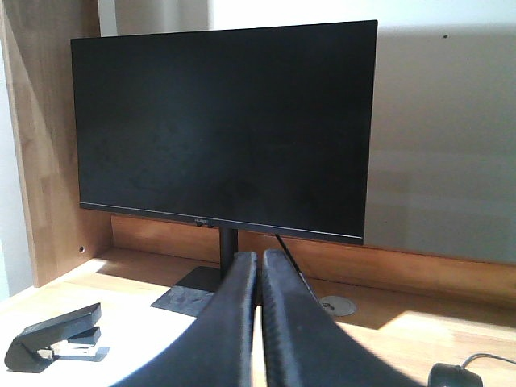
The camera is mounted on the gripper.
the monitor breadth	12.2 inches
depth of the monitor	24.9 inches
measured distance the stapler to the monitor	15.0 inches
